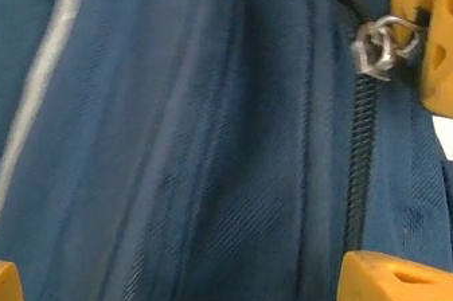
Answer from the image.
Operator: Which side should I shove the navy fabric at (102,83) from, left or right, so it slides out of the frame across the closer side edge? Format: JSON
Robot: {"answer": "right"}
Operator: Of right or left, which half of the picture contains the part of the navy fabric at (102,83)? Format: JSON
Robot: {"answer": "left"}
